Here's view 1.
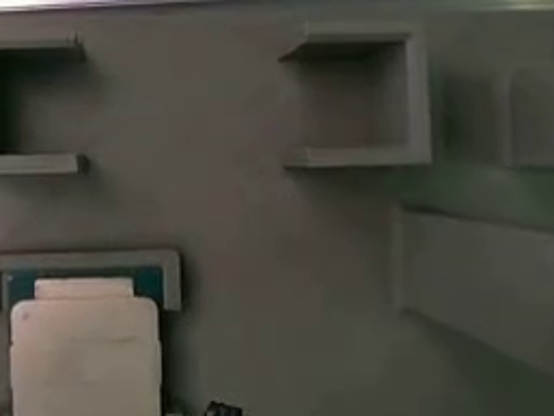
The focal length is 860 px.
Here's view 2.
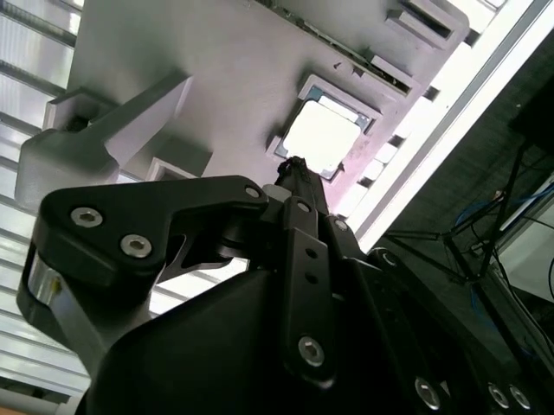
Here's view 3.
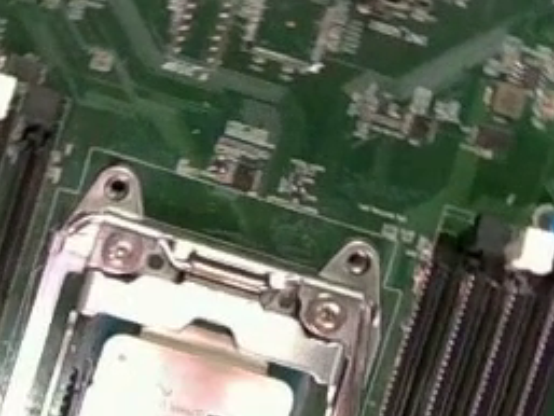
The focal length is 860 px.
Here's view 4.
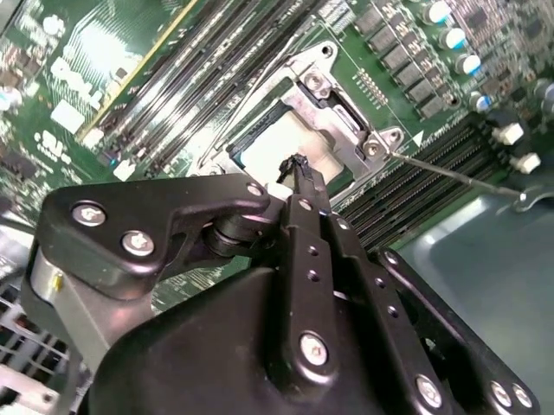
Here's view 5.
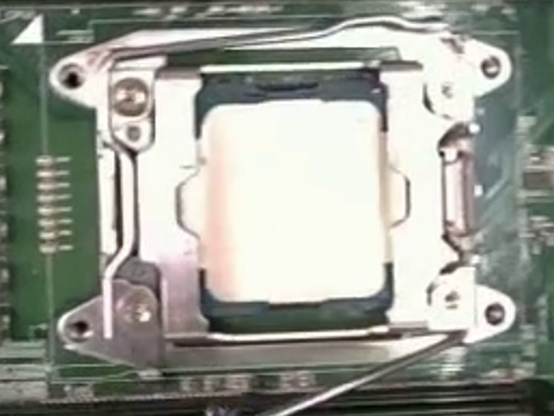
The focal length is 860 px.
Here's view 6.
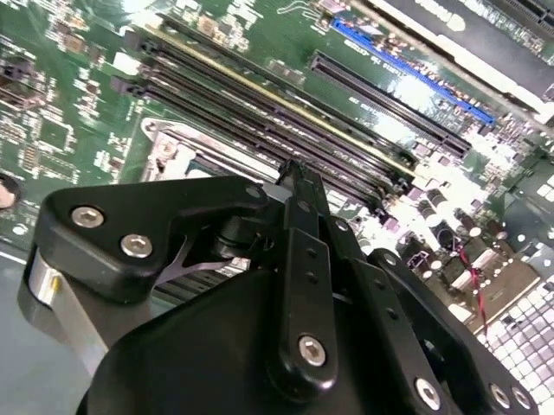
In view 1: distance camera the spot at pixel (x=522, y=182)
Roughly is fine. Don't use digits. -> twenty-eight centimetres
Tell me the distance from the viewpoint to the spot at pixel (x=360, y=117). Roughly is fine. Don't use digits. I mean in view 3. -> twenty centimetres
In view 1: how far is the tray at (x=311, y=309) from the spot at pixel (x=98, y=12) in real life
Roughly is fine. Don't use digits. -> eleven centimetres
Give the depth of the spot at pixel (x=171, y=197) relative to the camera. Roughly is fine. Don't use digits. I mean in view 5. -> nineteen centimetres
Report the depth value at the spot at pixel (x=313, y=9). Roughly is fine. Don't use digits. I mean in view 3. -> nineteen centimetres
